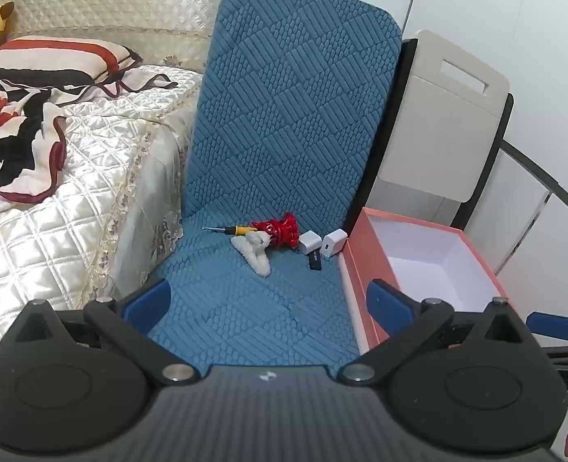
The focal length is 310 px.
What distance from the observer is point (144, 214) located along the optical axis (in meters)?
0.462

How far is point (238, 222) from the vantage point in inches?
27.75

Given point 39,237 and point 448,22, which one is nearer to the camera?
point 39,237

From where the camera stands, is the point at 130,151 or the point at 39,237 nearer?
the point at 39,237

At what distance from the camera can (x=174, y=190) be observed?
24.40 inches

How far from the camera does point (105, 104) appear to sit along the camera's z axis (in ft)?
2.078

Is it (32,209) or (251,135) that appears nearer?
(32,209)

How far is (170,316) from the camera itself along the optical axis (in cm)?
46.1

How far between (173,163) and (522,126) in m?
0.884

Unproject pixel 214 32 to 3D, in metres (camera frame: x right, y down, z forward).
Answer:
(-0.136, -0.399, 0.512)

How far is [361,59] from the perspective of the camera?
1.727 ft

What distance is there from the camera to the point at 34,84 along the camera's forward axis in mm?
621

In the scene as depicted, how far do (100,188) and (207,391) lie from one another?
0.443 meters

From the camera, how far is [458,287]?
674 mm

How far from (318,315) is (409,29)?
1.431 meters

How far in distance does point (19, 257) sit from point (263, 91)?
51.4 cm

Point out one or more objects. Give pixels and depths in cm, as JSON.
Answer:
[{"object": "black stick", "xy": [314, 259], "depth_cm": 66.4}, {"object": "red figurine", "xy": [279, 229], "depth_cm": 65.2}, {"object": "yellow handle", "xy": [228, 229], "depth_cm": 67.1}, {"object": "white plush toy", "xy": [255, 249], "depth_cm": 60.3}, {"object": "quilted cream cover", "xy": [45, 219], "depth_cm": 30.6}, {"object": "blue chair seat", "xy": [253, 301], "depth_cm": 53.9}]

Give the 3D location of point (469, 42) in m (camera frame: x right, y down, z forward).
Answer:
(0.666, -0.644, 0.776)
